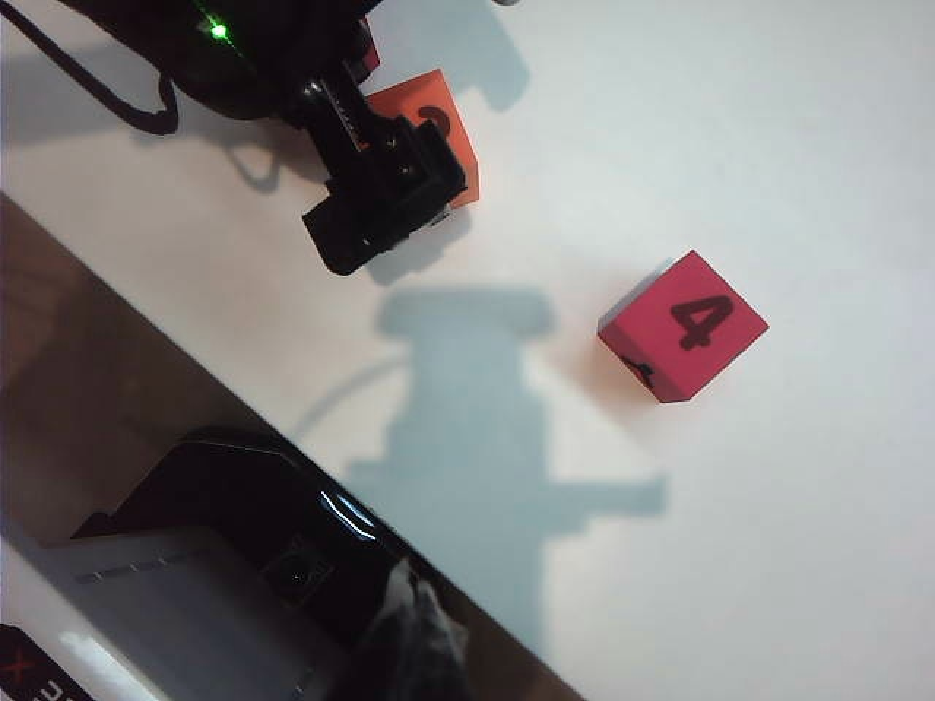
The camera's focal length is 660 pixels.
Along where the gripper points, the separation between its tips and the pinkish-red block at (690, 324) is 20.6 centimetres.
From the lens, the orange block at (424, 98) is about 31.8 centimetres away.
For alignment with the pinkish-red block at (690, 324), the direction of travel is right.
The vertical component of the orange block at (424, 98)'s offset from the gripper axis, in the wrist image, is 1.7 centimetres up.
